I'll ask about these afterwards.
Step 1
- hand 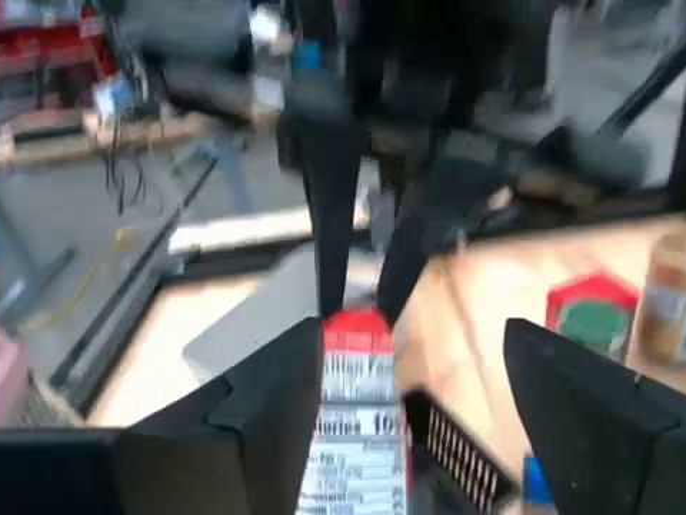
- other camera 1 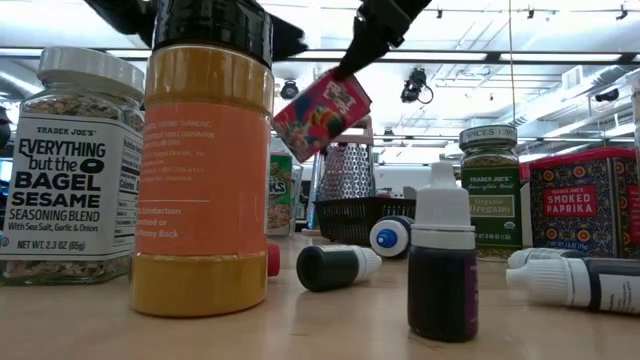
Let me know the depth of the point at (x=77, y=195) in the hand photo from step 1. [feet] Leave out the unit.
11.9

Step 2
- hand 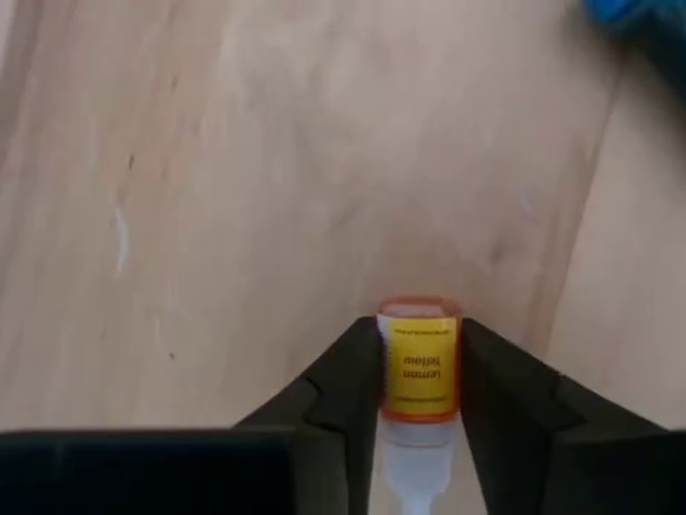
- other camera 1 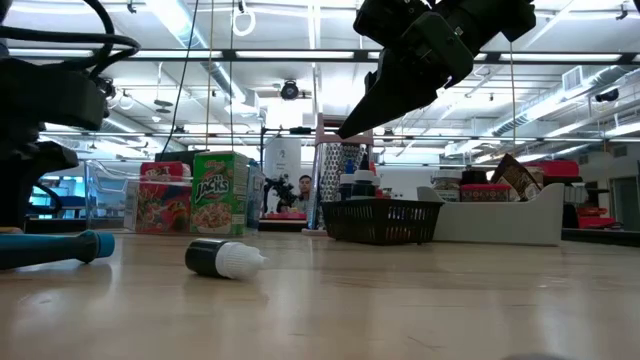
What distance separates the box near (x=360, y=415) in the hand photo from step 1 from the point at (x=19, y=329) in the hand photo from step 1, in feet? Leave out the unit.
8.7

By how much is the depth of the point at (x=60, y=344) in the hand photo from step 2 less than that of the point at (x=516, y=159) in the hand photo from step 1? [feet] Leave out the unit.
0.2

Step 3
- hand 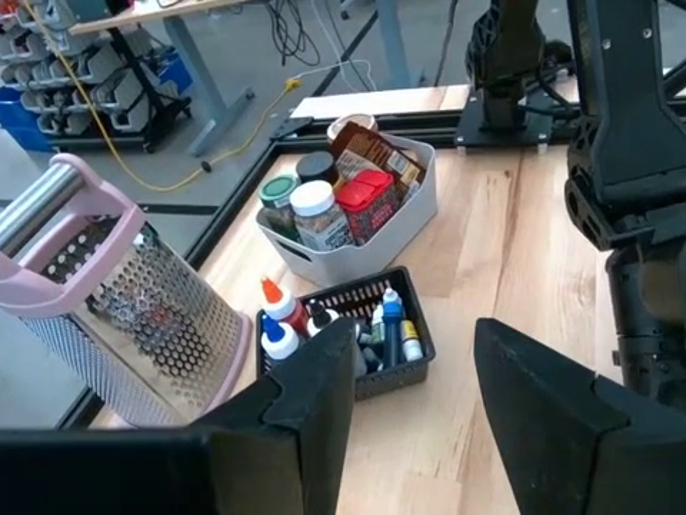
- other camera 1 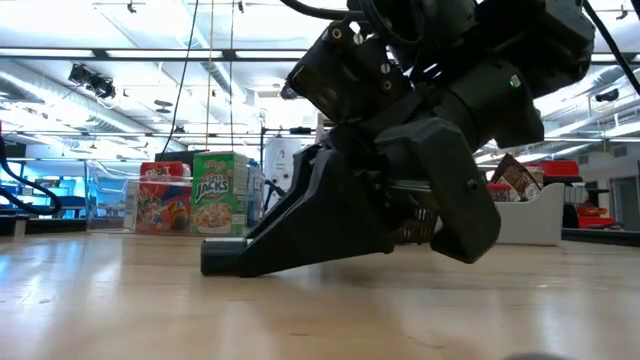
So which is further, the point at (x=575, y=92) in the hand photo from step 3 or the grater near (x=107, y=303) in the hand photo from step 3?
point at (x=575, y=92) in the hand photo from step 3

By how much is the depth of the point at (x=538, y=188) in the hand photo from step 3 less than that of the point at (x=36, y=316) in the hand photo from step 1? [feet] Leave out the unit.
5.9

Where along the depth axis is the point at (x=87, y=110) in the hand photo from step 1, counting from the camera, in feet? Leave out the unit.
7.0

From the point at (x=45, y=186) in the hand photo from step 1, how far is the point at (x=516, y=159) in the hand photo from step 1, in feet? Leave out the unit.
14.4

